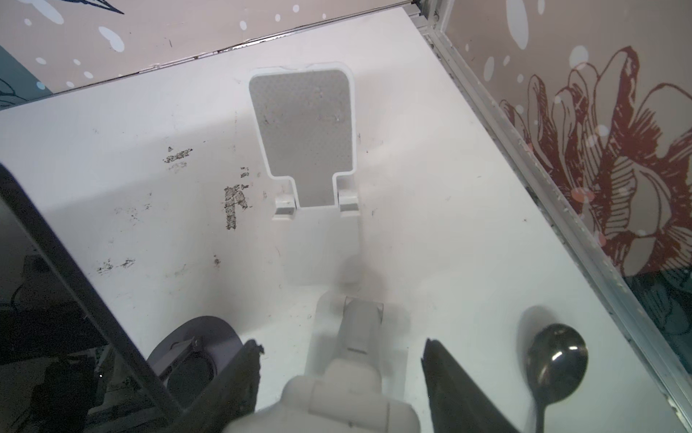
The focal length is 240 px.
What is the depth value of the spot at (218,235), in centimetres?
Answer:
23.5 cm
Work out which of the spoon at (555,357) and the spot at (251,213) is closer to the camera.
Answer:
the spoon at (555,357)
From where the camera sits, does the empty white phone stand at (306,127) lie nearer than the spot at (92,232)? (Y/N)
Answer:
Y
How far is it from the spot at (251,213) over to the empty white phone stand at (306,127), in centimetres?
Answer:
12.1 cm
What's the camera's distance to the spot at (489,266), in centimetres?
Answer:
22.0 cm
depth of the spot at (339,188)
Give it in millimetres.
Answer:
193 mm
